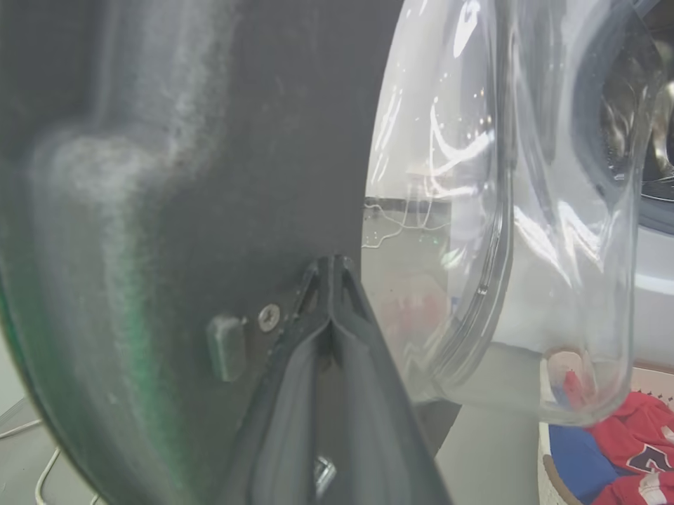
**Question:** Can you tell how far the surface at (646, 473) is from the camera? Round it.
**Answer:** Looks like 40 centimetres.

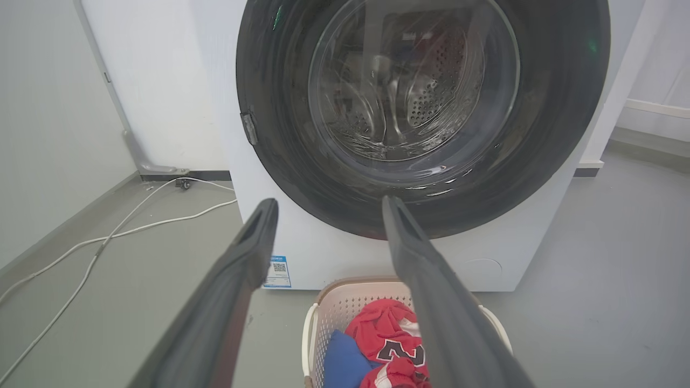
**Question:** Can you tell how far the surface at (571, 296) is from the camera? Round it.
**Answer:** Looks like 64 centimetres.

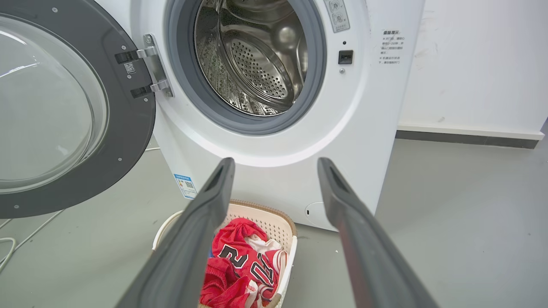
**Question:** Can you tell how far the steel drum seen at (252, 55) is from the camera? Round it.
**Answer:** Looks like 78 centimetres.

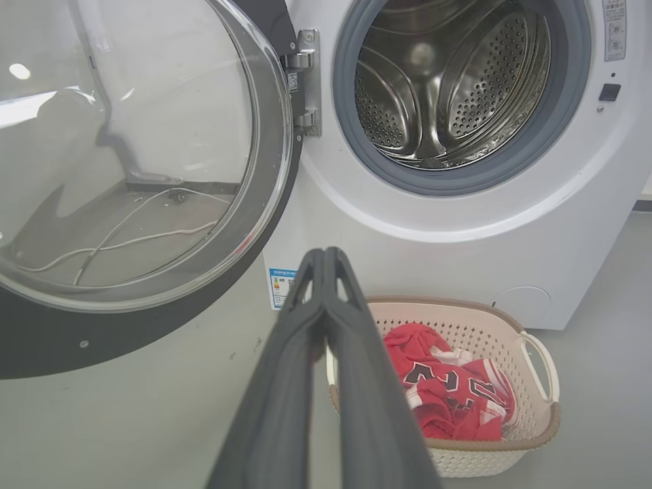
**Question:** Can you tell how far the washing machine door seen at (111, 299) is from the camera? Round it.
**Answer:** Looks like 27 centimetres.

